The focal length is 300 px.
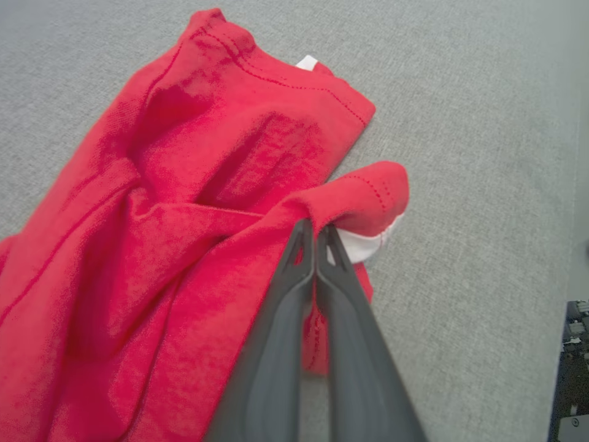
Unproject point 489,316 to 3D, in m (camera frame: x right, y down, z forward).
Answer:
(0.096, 0.047, 0.143)

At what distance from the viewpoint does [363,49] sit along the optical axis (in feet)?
0.70

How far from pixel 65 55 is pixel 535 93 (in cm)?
34.3

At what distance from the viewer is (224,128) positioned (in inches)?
4.91

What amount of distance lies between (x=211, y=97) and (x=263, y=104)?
0.079ft

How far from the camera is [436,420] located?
0.398 feet

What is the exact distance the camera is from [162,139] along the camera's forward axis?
118 mm

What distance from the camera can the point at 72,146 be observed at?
0.16 metres

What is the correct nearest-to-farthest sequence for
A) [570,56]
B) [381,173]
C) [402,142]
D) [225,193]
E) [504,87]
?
[381,173] → [225,193] → [402,142] → [504,87] → [570,56]

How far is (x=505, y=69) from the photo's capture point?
0.22m

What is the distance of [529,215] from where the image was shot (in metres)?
0.17

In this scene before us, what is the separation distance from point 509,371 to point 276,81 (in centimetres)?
18.2

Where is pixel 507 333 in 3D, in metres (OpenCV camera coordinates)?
(0.104, 0.055, 0.141)

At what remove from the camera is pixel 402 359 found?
128 millimetres

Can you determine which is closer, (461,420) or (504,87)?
(461,420)

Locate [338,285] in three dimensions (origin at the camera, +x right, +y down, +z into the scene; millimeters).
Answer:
(11, 16, 76)

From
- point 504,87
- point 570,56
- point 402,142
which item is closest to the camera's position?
point 402,142

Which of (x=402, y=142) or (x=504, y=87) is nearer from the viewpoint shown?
(x=402, y=142)

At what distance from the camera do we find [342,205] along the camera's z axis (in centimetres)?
9.7

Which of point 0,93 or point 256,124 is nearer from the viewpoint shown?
point 256,124

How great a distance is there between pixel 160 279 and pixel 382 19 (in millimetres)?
254

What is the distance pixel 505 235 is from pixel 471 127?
7.6 cm

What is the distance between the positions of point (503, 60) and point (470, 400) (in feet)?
0.82
